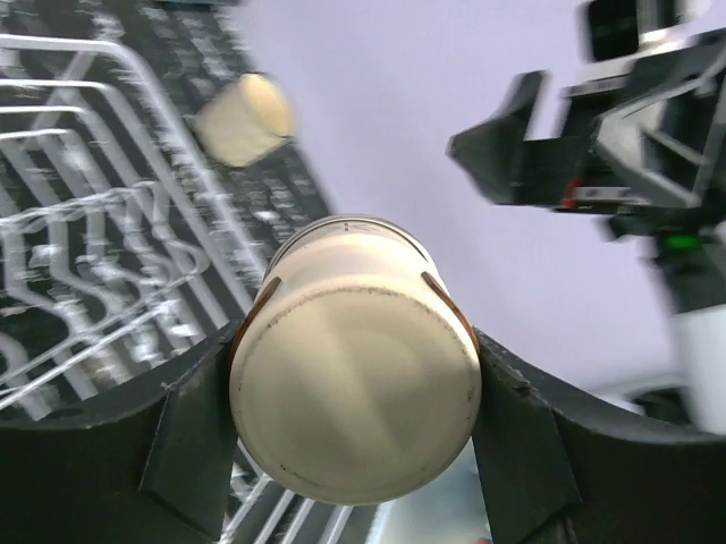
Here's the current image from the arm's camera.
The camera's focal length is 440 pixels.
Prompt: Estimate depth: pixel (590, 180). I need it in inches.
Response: approx. 11 inches

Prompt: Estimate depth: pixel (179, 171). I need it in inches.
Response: approx. 20 inches

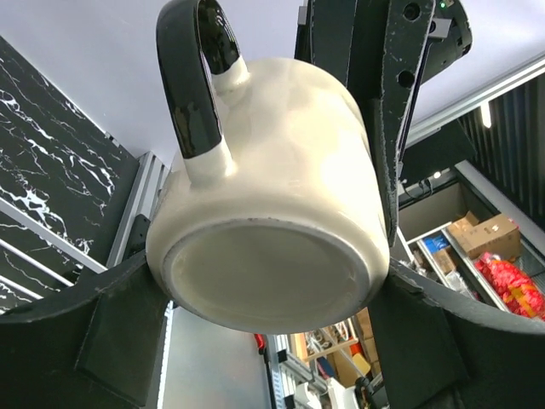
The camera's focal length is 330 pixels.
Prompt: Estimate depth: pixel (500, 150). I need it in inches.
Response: approx. 151 inches

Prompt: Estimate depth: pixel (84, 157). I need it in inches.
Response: approx. 22 inches

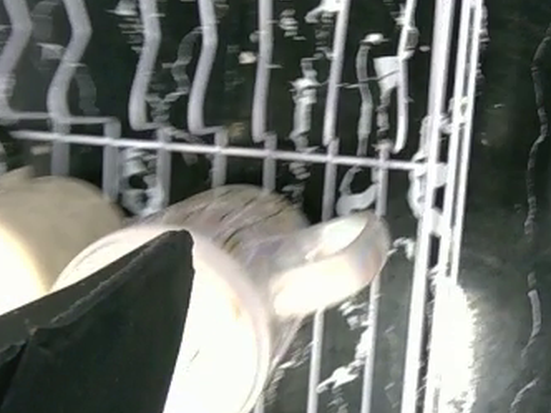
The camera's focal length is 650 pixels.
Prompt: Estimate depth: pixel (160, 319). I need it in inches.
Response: approx. 5 inches

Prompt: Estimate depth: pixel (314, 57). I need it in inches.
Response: approx. 14 inches

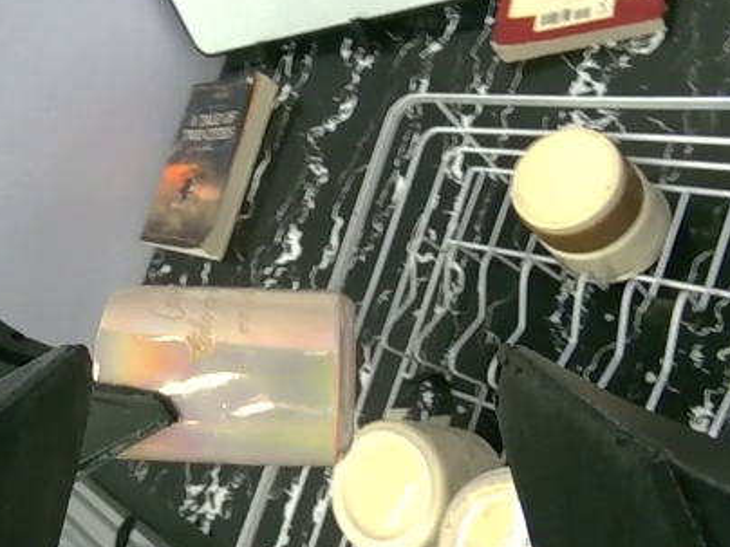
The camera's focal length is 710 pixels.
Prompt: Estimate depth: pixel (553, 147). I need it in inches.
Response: approx. 17 inches

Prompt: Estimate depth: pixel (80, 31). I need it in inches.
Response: approx. 31 inches

